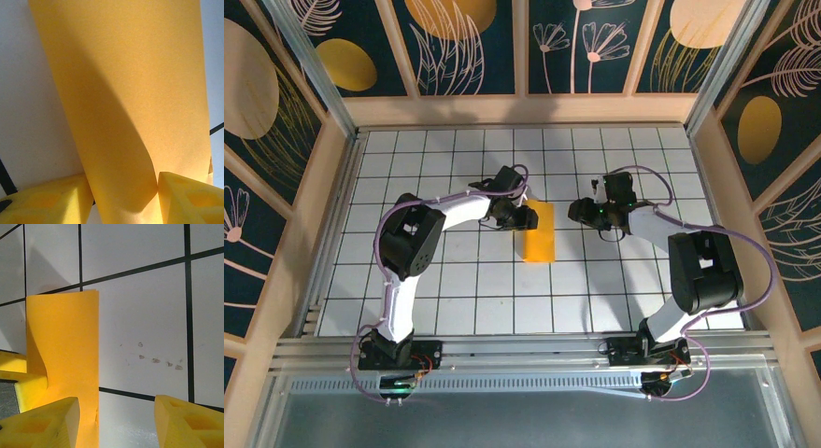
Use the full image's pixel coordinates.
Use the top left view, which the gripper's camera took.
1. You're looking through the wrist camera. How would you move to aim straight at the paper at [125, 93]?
0.1 centimeters to the right, then 4.1 centimeters up
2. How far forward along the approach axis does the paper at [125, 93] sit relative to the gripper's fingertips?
1.4 centimeters
